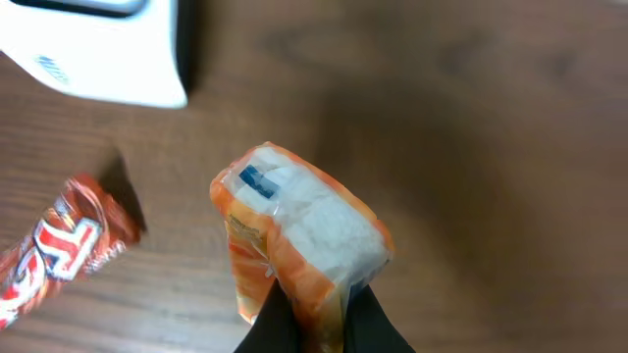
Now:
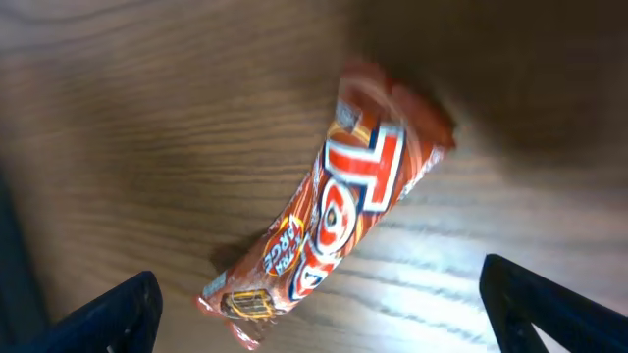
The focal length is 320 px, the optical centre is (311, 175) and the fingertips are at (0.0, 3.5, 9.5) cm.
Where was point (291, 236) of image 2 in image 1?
out of view
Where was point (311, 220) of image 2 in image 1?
[7, 277]
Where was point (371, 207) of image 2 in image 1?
[58, 274]
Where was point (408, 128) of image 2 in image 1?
[106, 225]
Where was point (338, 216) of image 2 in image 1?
[27, 277]
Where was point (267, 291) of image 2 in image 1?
out of view
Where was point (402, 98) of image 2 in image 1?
[109, 205]
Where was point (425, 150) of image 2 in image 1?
[112, 241]
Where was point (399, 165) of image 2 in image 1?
[92, 247]
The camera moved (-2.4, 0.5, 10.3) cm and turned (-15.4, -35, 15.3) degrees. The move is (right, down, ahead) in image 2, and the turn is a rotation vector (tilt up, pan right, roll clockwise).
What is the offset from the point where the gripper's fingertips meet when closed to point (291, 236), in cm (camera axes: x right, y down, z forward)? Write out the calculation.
Same point in image 1: out of view, so can't triangulate
Estimated depth ≈ 16.1 cm
Right of the camera = (x - centre x) × depth / focal length = (291 - 311) × 16.1 / 320 = -1.0 cm
Down from the camera = (y - centre y) × depth / focal length = (236 - 175) × 16.1 / 320 = 3.1 cm
From the fingertips = (right, down, depth) - fingertips = (-1.0, 3.1, 16.1) - (0.0, 3.5, 9.5) = (-1.0, -0.4, 6.6) cm
Would the fingertips close on that exact spot? no
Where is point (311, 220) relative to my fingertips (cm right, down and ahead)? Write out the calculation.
Same point in image 1: (7, 277)
Lens distortion: small, but the point shifts too little to triangulate reliably
Estimated depth ≈ 14.7 cm
Right of the camera = (x - centre x) × depth / focal length = (311 - 311) × 14.7 / 320 = 0.0 cm
Down from the camera = (y - centre y) × depth / focal length = (220 - 175) × 14.7 / 320 = 2.1 cm
From the fingertips = (right, down, depth) - fingertips = (0.0, 2.1, 14.7) - (0.0, 3.5, 9.5) = (0.0, -1.4, 5.2) cm
Would the fingertips close on that exact spot? no
